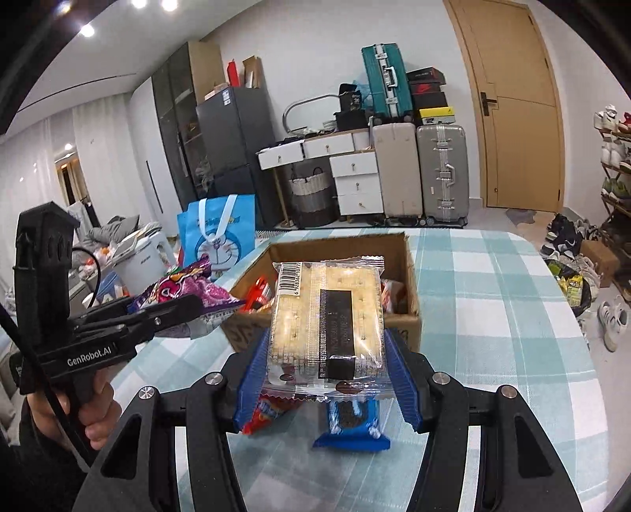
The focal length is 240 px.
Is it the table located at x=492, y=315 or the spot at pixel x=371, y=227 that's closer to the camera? The nearer one is the table located at x=492, y=315.
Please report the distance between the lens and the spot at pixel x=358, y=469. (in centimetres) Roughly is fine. Maybe 17 centimetres.
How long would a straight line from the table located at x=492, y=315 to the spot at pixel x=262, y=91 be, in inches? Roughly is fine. My estimate is 120 inches.
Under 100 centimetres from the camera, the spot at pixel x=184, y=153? no
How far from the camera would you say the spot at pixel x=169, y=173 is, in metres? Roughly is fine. About 2.71 metres from the camera.
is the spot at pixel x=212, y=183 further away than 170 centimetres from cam yes
